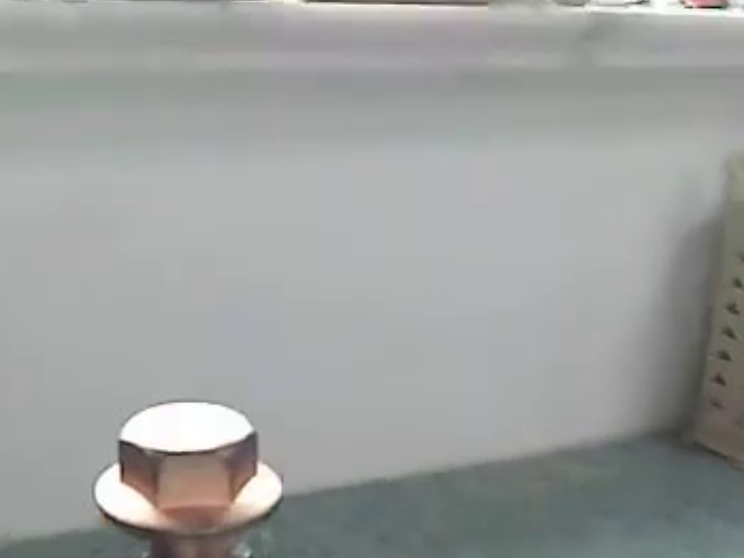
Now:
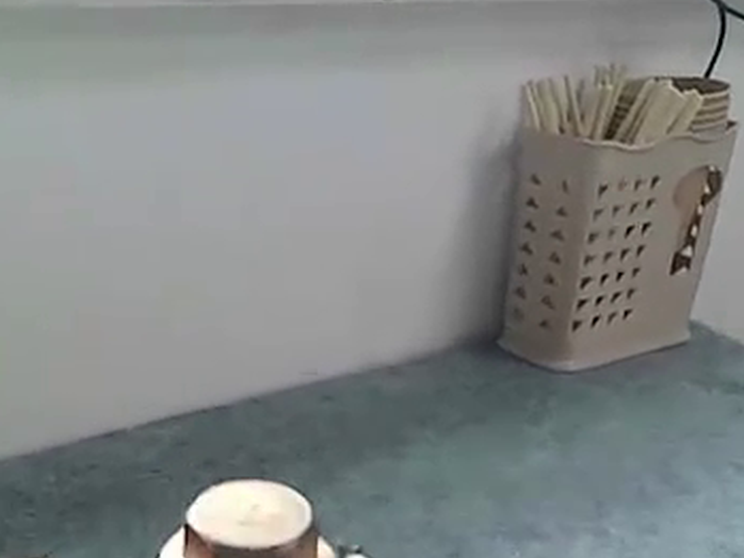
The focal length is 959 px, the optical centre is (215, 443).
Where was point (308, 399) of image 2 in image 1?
[480, 478]
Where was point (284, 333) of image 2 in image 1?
[459, 408]
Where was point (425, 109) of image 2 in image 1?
[623, 184]
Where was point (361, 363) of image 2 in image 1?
[539, 444]
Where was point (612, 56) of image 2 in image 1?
out of view
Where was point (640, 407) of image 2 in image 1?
out of view
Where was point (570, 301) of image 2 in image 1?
out of view
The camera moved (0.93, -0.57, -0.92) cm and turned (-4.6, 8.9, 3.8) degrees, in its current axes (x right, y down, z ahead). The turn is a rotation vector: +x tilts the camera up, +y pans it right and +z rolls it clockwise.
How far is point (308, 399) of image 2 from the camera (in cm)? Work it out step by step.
In image 1: (480, 478)
Lens distortion: small
Corrected for the turn = (480, 478) rotated by (4.6, -8.9, -3.8) degrees = (324, 389)
Parallax in x = 324 - 308 = 16 px
Pixels from centre = 324 - 215 = 109 px
Depth = (focal length * move right - pixels from centre * move ahead) / parallax = (959 * 0.93 - 109 * (-0.92)) / 16 = (891.87 - (-100.28)) / 16 = 992.15 / 16 = 62.0 cm
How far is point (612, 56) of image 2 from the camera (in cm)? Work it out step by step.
In image 1: out of view, so can't triangulate
Depth: about 66.0 cm
